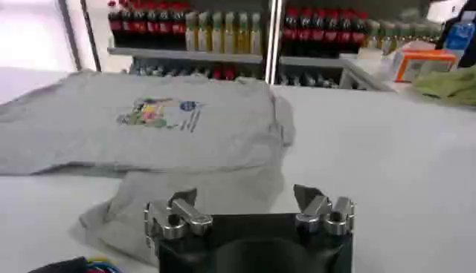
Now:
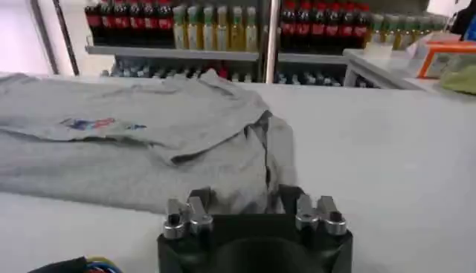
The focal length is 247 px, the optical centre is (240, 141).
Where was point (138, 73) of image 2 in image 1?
[153, 72]
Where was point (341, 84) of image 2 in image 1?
[338, 87]
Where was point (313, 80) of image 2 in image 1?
[313, 82]
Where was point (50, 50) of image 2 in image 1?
[75, 50]
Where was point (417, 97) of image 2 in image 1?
[384, 97]
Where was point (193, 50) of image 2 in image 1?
[203, 52]
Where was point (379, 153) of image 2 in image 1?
[328, 138]
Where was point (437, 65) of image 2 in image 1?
[411, 70]
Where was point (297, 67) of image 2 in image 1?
[298, 69]
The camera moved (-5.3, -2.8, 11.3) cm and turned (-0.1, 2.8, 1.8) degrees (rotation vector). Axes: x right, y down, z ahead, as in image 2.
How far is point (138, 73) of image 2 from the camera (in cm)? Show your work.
Same point in image 1: (153, 72)
Lens distortion: small
With the camera's turn undone = (153, 72) rotated by (0.1, -2.8, -1.8) degrees = (137, 73)
Shift in x = 137 − 138 = -1 px, too small to triangulate
Depth ≈ 132.3 cm
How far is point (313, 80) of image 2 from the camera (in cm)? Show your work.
Same point in image 1: (313, 82)
Lens distortion: small
With the camera's turn undone = (313, 82) rotated by (0.1, -2.8, -1.8) degrees = (298, 80)
Shift in x = 298 − 313 = -15 px
Pixels from centre = 298 − 240 = 58 px
Depth = (focal length × move right − pixels from centre × move ahead) ÷ shift = (247 × (-5.3) − 58 × 11.3) ÷ (-15) = (-1309.1 − 655.4) ÷ (-15) = -1964.5 ÷ (-15) = 131.0 cm
